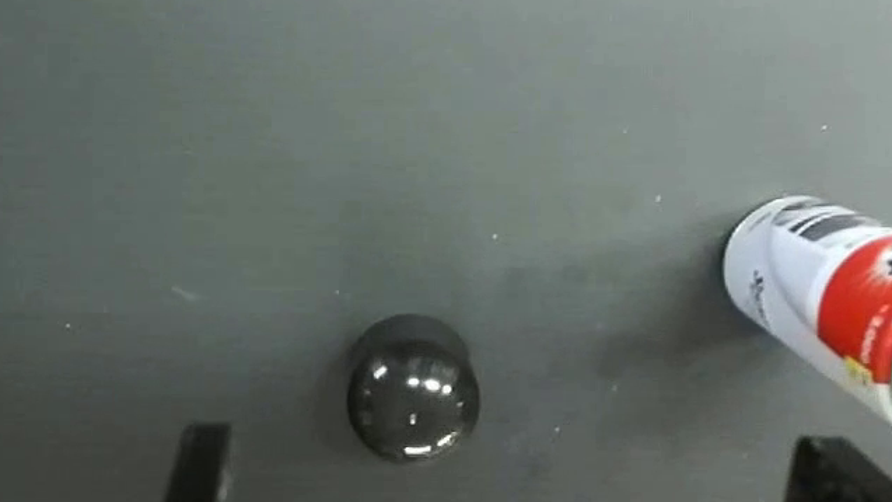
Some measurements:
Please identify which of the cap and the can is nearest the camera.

the can

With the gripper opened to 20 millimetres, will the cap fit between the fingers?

nope

